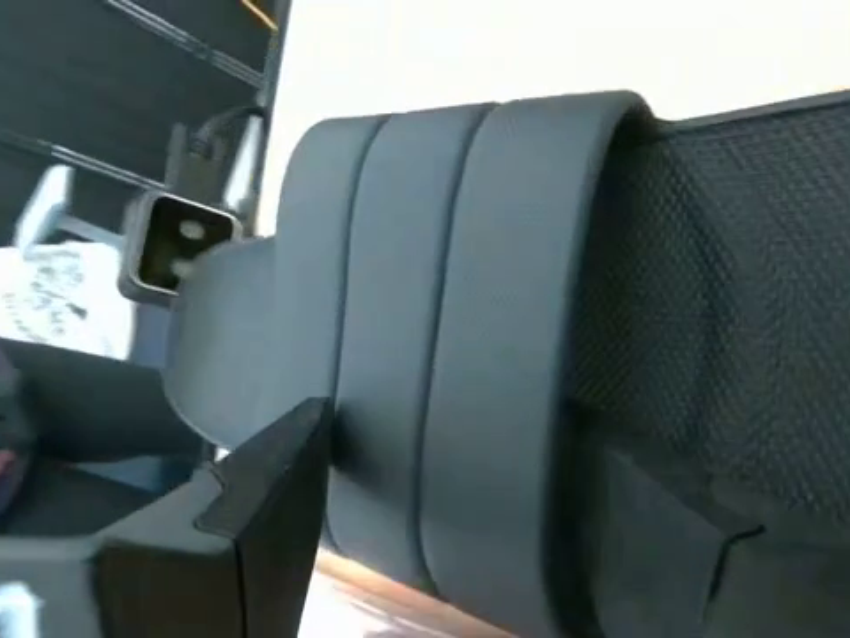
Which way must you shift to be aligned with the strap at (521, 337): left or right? right
